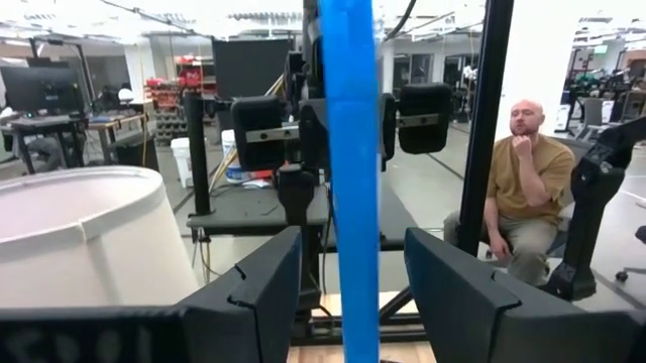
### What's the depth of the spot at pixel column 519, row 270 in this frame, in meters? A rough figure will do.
Its depth is about 1.6 metres.

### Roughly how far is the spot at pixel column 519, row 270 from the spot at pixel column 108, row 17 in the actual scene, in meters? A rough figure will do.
Roughly 5.3 metres.

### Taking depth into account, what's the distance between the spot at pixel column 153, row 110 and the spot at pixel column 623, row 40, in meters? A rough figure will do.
Close to 6.6 metres.

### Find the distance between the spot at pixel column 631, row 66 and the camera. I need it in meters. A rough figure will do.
4.4 metres.

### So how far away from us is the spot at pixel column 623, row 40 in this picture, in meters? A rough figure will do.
Close to 4.4 metres.

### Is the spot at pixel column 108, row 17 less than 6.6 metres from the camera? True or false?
True.

